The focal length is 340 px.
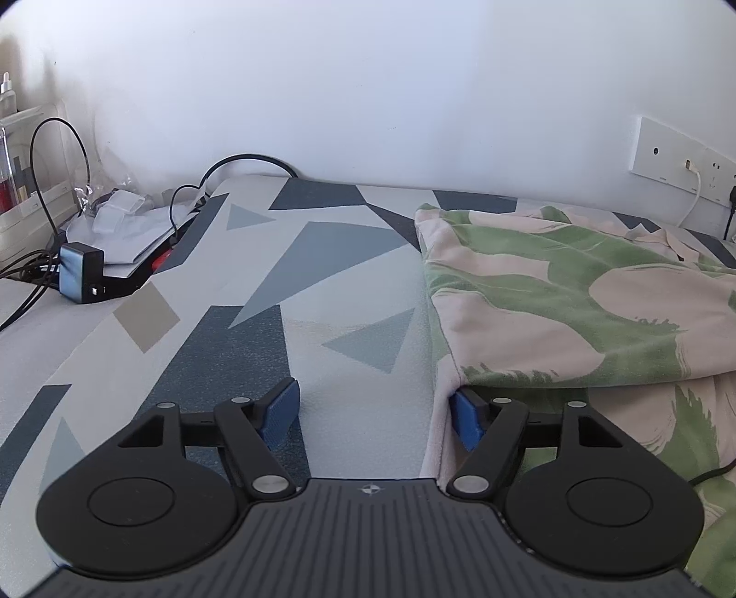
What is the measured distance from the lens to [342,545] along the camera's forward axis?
0.046 metres

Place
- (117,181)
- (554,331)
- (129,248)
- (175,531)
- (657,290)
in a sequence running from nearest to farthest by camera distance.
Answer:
(175,531) → (554,331) → (657,290) → (129,248) → (117,181)

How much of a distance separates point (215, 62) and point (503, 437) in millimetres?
499

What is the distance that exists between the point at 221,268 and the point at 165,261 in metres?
0.081

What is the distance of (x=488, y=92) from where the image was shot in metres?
0.358

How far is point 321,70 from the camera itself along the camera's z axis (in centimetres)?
35.2

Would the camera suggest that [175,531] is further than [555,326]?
No

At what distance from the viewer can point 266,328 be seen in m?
0.221

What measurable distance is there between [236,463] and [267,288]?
0.657 feet

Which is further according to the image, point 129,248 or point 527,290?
point 129,248

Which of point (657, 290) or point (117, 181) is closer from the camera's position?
point (657, 290)

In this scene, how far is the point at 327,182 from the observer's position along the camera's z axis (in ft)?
1.460

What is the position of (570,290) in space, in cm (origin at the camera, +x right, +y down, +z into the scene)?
(14.5, -0.8, 21.7)

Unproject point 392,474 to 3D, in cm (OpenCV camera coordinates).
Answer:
(1.0, 7.6, 13.8)

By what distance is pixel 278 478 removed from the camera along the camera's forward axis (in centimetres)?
6.4

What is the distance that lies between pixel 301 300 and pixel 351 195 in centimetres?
20.4

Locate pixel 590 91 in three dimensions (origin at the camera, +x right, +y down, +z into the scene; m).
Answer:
(0.306, -0.291, 0.330)

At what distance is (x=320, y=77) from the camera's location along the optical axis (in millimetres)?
358

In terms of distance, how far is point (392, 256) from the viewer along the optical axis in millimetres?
287

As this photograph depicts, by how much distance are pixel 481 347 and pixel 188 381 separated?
169 millimetres

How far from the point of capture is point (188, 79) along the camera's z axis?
0.347m

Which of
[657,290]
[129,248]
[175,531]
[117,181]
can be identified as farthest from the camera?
[117,181]

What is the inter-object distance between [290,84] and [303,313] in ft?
1.050
